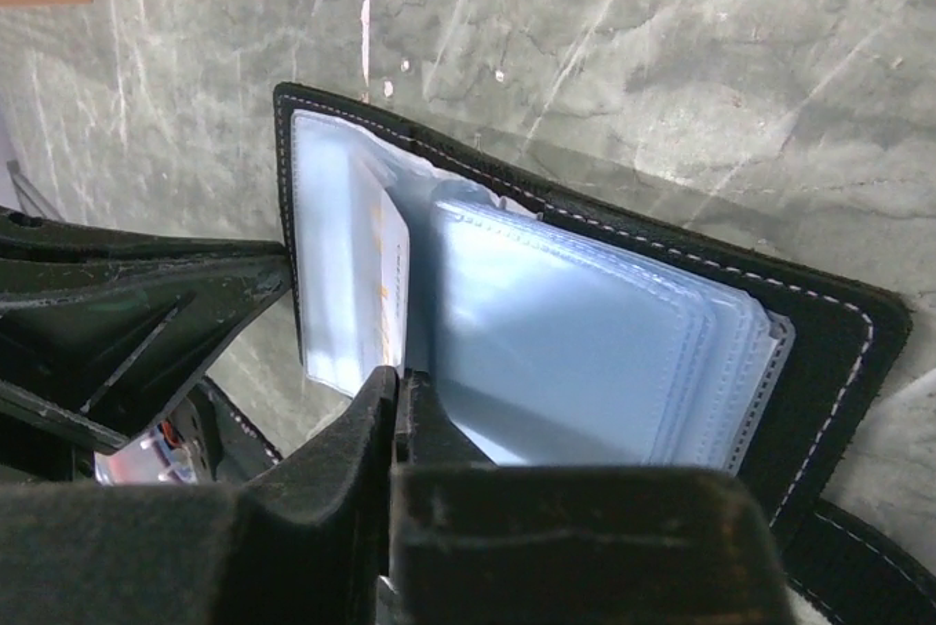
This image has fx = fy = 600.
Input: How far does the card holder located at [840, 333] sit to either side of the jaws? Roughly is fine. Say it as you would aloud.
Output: right seven centimetres
